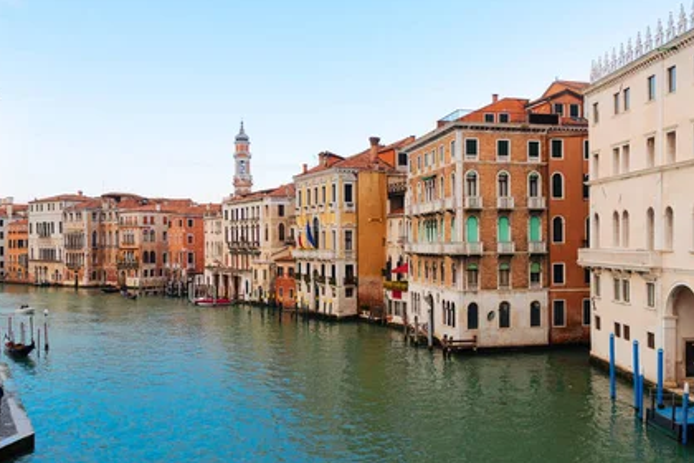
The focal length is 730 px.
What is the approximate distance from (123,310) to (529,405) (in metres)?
42.6

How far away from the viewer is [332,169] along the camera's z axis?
47609mm

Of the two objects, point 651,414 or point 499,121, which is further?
point 499,121

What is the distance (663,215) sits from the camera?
21.8 metres

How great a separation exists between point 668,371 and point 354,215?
27.9 metres

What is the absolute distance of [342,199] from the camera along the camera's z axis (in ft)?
155

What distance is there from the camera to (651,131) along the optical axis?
74.2 feet

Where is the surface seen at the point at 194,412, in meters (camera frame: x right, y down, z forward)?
(-4.67, 5.56, 22.75)

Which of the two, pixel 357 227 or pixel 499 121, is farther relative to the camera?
pixel 357 227

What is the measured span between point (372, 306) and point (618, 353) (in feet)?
74.6

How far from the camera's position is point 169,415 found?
73.3ft

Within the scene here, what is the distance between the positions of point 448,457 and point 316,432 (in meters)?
4.23

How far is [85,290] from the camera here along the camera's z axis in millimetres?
81648

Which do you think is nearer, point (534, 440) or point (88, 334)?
point (534, 440)

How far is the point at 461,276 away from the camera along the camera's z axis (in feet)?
104

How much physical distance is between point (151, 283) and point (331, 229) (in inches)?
1498

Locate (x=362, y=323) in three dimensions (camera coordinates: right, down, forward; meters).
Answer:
(0.98, 5.67, 45.29)

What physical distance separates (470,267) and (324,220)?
18873 mm

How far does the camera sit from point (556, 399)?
74.3 ft

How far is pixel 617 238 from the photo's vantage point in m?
25.4

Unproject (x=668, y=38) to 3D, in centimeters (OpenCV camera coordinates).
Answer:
(966, -579, 2165)

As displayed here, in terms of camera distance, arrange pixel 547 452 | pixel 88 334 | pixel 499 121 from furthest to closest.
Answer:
pixel 88 334 → pixel 499 121 → pixel 547 452

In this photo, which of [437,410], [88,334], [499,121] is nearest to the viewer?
[437,410]
